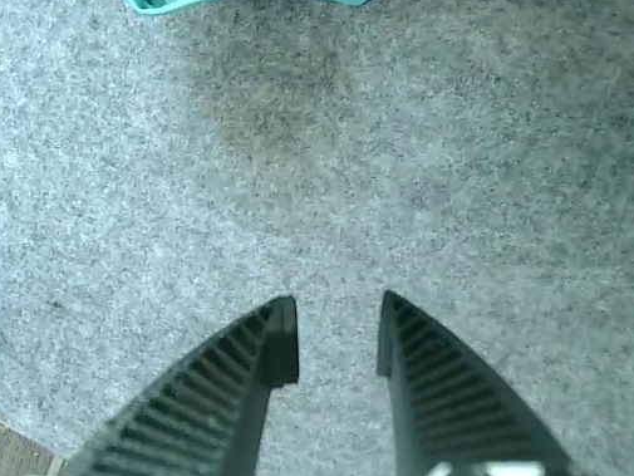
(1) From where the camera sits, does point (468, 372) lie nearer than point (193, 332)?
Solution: Yes
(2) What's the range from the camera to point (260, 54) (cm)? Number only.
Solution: 26
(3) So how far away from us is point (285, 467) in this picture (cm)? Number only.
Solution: 29
